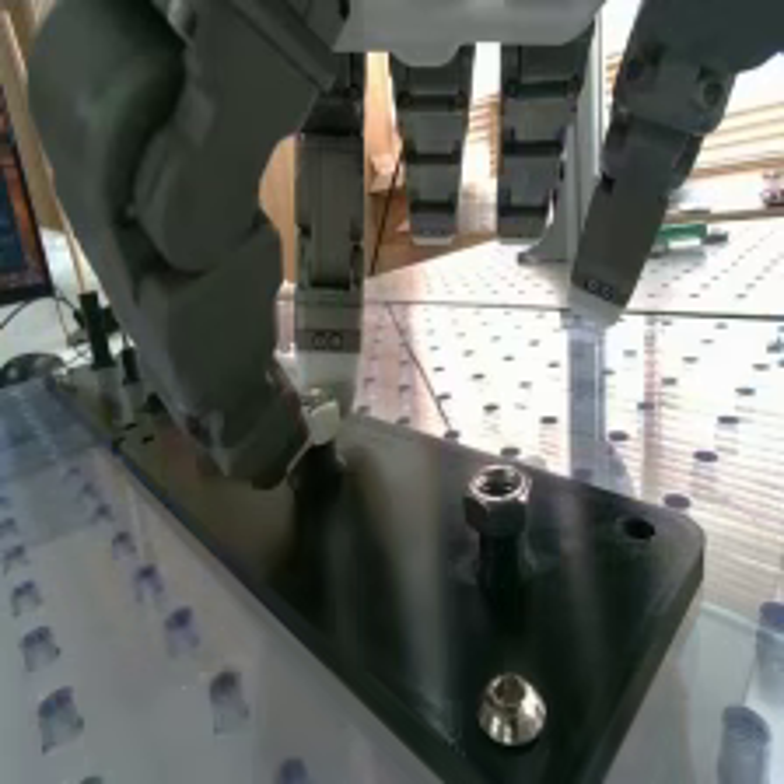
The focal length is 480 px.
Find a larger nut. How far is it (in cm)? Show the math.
Pixel: (495, 498)
Opposite edges: (498, 467), (498, 537)
Apparent span = 537 - 467 = 70 px
Actual span ≈ 1.3 cm
Distance from the camera = focal length * actual span / apparent span = 480 * 1.3 / 70 = 8.9 cm
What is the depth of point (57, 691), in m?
0.10
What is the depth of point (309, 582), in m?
0.10
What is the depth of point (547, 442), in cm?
15.5
